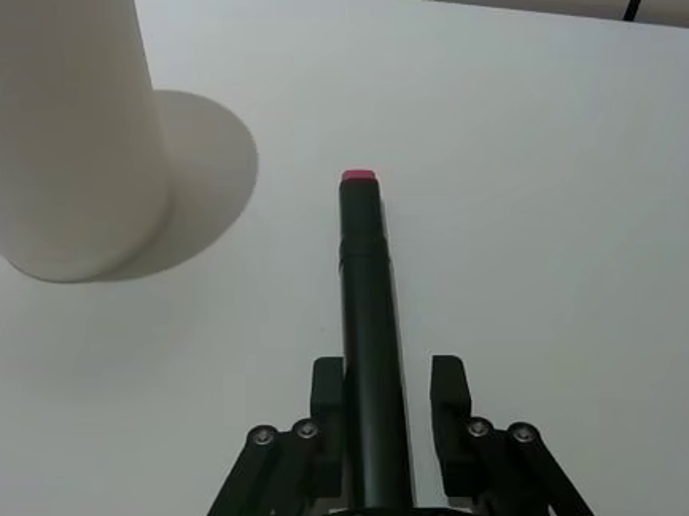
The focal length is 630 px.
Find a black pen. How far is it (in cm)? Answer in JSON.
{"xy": [368, 309], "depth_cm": 18.1}
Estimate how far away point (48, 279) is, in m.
0.20
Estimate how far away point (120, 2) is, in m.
0.15
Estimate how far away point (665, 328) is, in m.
0.19
